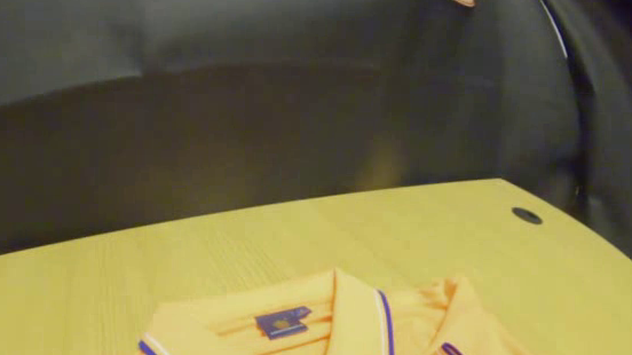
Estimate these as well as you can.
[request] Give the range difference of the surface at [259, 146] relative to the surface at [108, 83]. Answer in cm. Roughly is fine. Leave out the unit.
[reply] 10
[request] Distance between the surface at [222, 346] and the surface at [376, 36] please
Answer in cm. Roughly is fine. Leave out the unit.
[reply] 48
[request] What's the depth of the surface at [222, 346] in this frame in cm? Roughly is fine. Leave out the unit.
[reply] 20
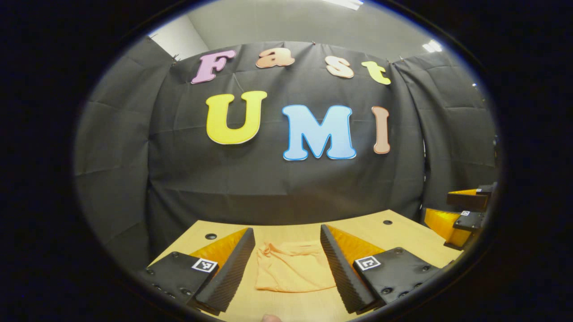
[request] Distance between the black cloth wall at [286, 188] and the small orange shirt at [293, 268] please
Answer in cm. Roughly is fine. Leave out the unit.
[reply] 43
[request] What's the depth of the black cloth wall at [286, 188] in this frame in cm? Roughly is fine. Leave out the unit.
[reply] 69
